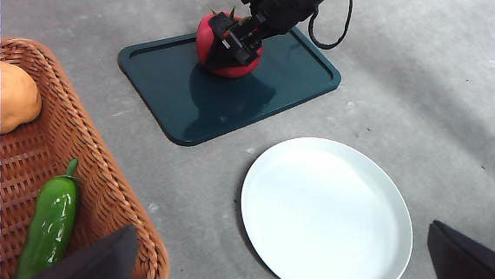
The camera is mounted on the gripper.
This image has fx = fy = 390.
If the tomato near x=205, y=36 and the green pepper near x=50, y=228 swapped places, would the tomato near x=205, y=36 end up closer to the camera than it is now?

yes

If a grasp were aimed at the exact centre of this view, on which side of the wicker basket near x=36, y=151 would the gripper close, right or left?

right

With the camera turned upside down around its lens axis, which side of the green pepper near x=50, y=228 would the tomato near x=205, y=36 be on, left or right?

left

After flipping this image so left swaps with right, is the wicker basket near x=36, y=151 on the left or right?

right

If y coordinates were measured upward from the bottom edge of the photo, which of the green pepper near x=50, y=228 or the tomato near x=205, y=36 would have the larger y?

the tomato

